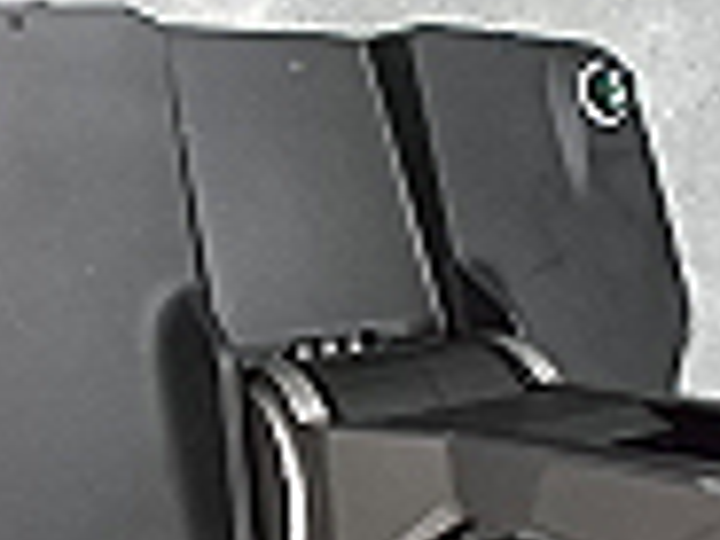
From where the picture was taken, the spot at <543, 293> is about 55 centimetres away.
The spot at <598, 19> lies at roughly 107 centimetres from the camera.
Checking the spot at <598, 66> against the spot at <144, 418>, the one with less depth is the spot at <144, 418>.
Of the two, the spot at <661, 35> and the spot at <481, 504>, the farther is the spot at <661, 35>.
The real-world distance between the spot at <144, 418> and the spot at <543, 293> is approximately 31 centimetres.
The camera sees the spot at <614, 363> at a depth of 57 centimetres.
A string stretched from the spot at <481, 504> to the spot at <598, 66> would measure 45 centimetres.
